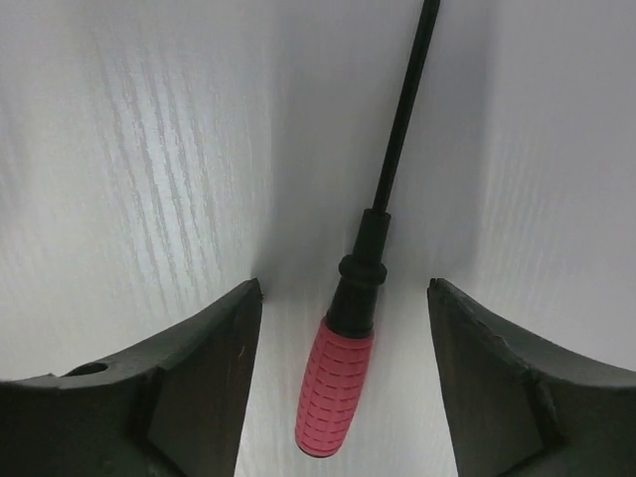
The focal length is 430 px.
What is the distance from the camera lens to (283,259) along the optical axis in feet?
0.48

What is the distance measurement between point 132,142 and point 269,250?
5.3 cm

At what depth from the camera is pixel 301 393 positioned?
158 mm

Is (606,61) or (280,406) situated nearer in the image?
(606,61)

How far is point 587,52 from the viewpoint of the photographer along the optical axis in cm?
11.8

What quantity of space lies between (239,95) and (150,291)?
7.5 cm

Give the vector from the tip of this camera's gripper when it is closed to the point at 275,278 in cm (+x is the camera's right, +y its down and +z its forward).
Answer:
(-2.4, -0.3, 0.2)

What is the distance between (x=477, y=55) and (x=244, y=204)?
0.271 feet

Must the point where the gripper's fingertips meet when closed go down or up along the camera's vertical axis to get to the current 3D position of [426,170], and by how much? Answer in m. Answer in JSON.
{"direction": "up", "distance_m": 0.039}

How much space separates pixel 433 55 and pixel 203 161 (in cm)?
7.5

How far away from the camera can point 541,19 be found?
4.52 inches

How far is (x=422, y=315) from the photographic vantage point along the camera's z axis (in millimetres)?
157

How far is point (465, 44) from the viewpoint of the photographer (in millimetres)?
118

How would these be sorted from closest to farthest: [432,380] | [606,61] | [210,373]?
[210,373] < [606,61] < [432,380]

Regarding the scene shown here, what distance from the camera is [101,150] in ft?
0.44

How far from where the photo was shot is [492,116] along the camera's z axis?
0.13m

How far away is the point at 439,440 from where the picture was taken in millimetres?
185

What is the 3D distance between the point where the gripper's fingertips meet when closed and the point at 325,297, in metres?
0.009

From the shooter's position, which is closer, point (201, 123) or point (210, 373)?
point (210, 373)

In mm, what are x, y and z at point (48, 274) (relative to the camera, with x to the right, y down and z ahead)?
(-91, 12, 152)

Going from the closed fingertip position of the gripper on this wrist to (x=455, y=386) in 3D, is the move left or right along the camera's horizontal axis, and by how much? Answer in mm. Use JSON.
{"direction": "right", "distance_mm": 28}

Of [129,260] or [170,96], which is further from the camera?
[129,260]

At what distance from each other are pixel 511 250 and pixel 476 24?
2.91 inches

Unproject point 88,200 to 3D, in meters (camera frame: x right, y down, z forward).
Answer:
(-0.072, -0.012, 0.140)

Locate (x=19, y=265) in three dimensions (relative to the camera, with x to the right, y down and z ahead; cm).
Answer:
(-10.0, 0.9, 15.1)

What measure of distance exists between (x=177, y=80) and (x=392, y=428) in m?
0.16

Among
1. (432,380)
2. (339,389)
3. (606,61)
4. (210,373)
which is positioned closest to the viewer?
(210,373)
